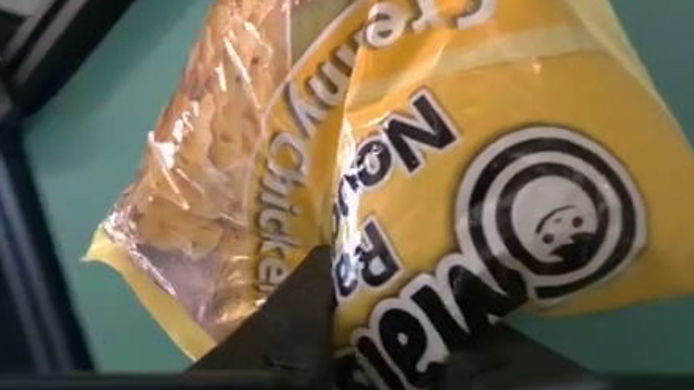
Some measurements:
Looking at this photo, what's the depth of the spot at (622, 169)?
~71 mm
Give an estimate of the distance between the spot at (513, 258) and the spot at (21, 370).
~213 mm
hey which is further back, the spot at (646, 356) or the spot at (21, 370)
The spot at (21, 370)
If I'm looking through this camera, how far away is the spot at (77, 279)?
~197 mm
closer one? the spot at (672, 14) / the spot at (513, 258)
The spot at (513, 258)
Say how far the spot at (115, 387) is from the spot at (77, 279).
~188 mm
